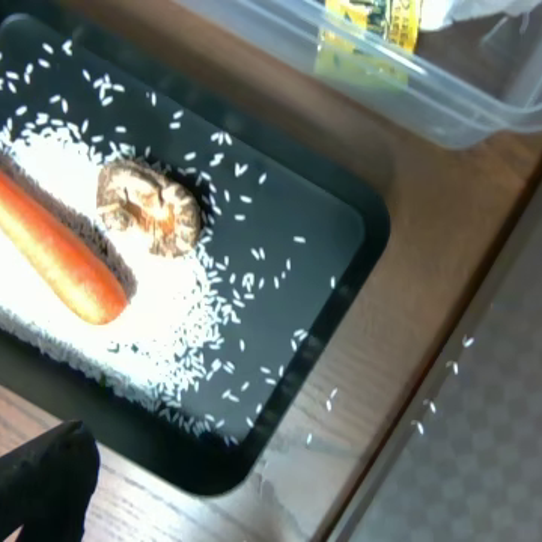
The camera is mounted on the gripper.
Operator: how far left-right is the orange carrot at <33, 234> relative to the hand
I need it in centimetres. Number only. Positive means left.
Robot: 16
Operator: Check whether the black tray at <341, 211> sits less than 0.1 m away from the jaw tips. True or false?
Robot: False
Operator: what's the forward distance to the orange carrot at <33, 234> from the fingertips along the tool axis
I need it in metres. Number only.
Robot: 0.17
